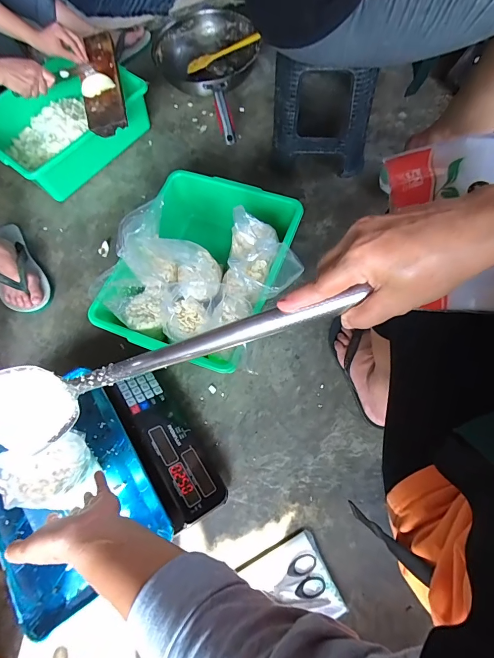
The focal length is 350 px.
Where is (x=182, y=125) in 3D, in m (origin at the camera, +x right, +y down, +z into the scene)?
(-0.185, -0.582, 0.996)

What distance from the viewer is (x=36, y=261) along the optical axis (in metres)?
0.84

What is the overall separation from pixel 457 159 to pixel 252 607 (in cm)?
41.5

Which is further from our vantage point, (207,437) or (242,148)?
(242,148)

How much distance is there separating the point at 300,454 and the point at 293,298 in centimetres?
45.1

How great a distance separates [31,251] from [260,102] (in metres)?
0.75

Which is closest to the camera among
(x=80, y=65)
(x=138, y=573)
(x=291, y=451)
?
(x=138, y=573)

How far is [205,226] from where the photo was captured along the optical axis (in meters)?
0.85

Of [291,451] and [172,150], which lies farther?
[172,150]

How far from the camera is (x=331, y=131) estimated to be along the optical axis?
36.63 inches

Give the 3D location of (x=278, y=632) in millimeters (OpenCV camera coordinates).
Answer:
(23, 219, 252)

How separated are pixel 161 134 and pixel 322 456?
3.107 feet

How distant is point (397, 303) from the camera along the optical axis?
0.802ft

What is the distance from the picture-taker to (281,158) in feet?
2.91

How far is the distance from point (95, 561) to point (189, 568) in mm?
93

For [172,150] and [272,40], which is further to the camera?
[172,150]

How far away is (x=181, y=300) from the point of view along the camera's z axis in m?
0.66

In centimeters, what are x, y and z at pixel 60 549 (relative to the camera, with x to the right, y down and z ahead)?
(-18.1, 21.4, 33.6)

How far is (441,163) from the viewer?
32.5 centimetres

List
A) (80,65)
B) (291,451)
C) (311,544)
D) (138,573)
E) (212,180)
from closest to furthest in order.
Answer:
1. (138,573)
2. (311,544)
3. (291,451)
4. (212,180)
5. (80,65)

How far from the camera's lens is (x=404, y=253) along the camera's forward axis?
218 mm

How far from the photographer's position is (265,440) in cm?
65.7

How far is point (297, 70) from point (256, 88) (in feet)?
1.32
